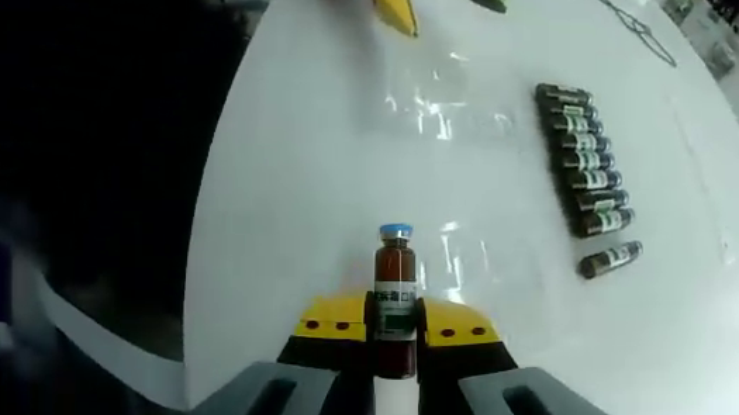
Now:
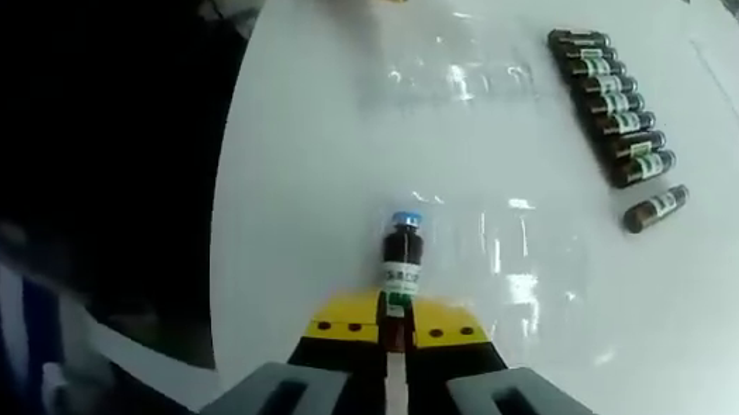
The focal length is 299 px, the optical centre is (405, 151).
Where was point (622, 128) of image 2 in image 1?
[590, 185]
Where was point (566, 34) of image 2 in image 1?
[553, 89]
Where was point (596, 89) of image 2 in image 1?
[572, 145]
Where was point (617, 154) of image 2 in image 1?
[581, 207]
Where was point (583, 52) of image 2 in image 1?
[566, 109]
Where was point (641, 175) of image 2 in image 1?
[600, 228]
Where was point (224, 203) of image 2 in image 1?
[209, 196]
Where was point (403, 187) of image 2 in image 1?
[385, 210]
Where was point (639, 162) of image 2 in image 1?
[600, 217]
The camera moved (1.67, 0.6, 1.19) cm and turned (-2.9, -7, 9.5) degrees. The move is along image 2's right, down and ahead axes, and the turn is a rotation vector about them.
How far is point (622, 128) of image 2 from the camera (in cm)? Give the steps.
In image 1: (590, 185)
Lens distortion: too large to triangulate
Estimated depth ≈ 17.2 cm
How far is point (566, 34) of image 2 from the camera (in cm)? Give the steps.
In image 1: (553, 89)
Lens distortion: too large to triangulate
Estimated depth ≈ 21.8 cm
